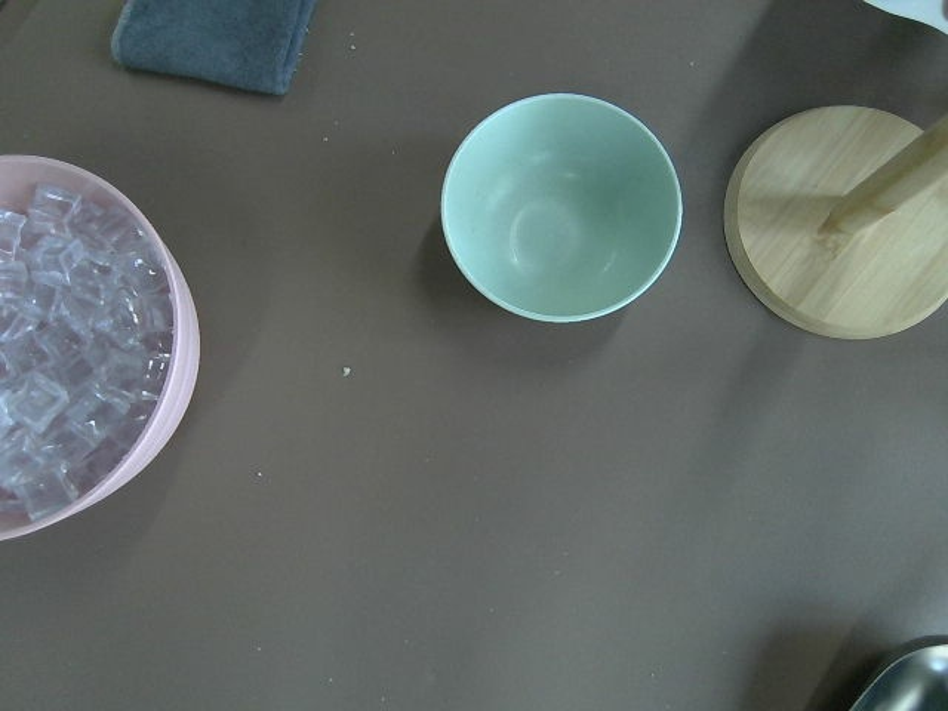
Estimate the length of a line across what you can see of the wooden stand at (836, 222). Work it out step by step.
Real span ≈ 14.7 cm
Edge pixels: (836, 107), (836, 336)
Apparent span = 336 − 107 = 229 px
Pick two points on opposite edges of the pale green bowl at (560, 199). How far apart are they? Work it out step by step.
Real span ≈ 13.3 cm
Edge pixels: (442, 207), (680, 207)
Apparent span = 680 − 442 = 238 px
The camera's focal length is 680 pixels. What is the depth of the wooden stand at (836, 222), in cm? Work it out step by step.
Depth = focal length × real span ÷ apparent span = 680 × 14.7 ÷ 229 = 43.7 cm
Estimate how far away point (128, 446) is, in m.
0.355
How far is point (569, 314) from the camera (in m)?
0.383
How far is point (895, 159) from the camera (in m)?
0.351
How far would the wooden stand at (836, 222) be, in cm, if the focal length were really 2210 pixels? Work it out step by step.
Depth = focal length × real span ÷ apparent span = 2210 × 14.7 ÷ 229 = 141.9 cm
